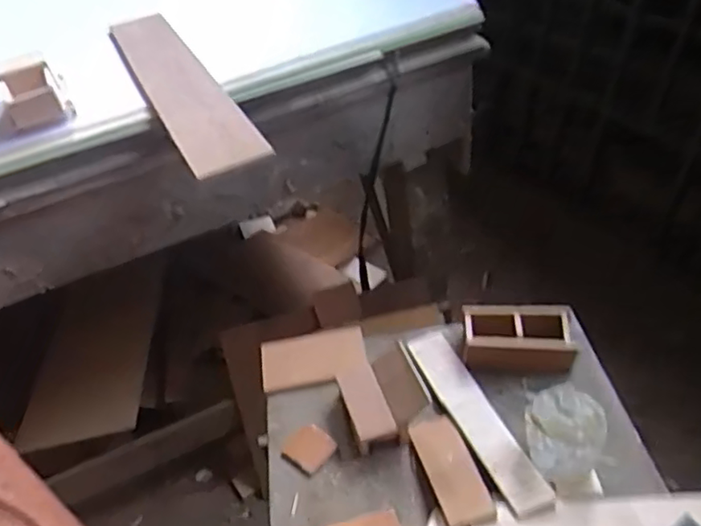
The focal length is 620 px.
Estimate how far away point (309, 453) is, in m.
0.594
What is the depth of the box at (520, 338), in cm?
65.5
